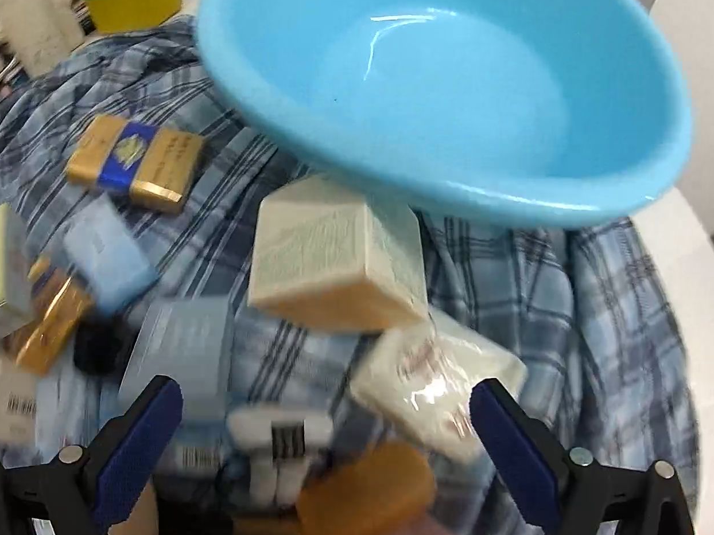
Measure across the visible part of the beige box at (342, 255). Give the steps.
Real size ≈ 7.6 cm
Endpoints: (254, 244), (423, 266)
Size in the image = √((423 - 254)² + (266 - 244)²) = 170 px
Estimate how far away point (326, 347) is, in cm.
18.3
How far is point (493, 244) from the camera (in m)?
0.186
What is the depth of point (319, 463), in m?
0.152
